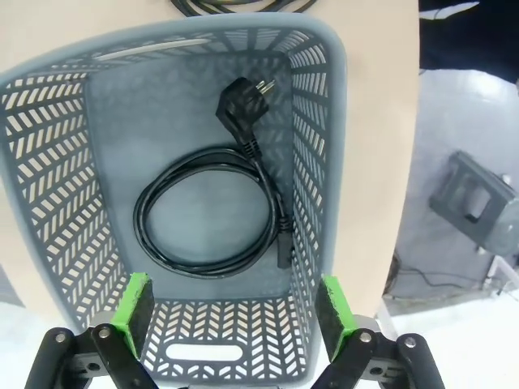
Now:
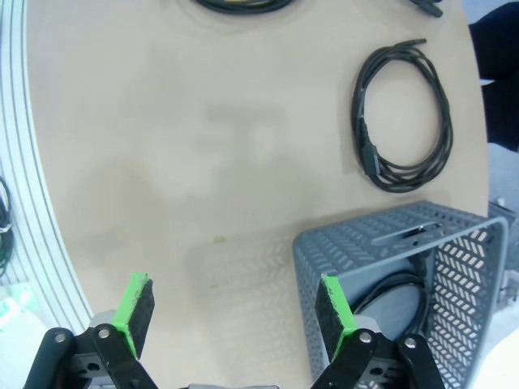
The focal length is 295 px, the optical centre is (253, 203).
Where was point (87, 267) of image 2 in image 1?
out of view
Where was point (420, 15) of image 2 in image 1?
out of view
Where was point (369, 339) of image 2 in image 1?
on the gripper
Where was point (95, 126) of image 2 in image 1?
out of view
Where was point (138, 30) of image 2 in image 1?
out of view
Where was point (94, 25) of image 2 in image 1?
out of view
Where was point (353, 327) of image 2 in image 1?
on the gripper
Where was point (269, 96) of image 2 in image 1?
out of view
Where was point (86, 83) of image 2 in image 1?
out of view
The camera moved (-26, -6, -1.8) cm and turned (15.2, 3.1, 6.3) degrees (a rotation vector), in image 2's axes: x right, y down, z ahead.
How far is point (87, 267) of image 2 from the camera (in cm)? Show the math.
In image 1: out of view, so can't triangulate
Depth ≈ 28.9 cm
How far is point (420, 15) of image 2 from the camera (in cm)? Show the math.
In image 1: out of view, so can't triangulate
Depth ≈ 25.9 cm
